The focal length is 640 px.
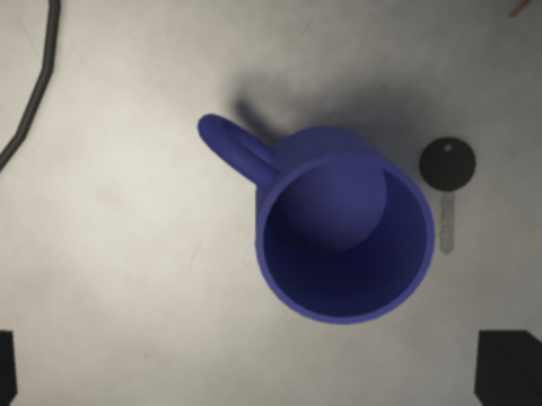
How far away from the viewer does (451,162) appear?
31.2cm

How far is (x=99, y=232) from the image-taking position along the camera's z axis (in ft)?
1.050

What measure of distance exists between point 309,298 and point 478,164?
0.117 meters

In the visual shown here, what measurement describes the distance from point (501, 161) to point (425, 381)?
12.2 centimetres

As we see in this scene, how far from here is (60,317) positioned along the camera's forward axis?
0.331 metres

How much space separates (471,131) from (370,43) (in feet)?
0.213

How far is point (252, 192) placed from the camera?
1.040 ft

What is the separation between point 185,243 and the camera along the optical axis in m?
0.322

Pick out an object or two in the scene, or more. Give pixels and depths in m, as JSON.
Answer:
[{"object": "key", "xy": [447, 178], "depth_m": 0.314}, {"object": "mug", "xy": [330, 220], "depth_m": 0.317}]

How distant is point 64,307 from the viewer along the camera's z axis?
0.329 m

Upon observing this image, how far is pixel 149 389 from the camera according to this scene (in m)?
0.341

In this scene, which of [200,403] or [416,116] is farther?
[200,403]

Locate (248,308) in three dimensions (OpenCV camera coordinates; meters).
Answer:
(-0.011, 0.055, 0.332)

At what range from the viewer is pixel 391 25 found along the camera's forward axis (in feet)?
0.982

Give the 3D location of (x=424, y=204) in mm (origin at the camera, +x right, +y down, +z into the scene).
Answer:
(56, 1, 237)

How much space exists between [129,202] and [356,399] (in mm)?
160
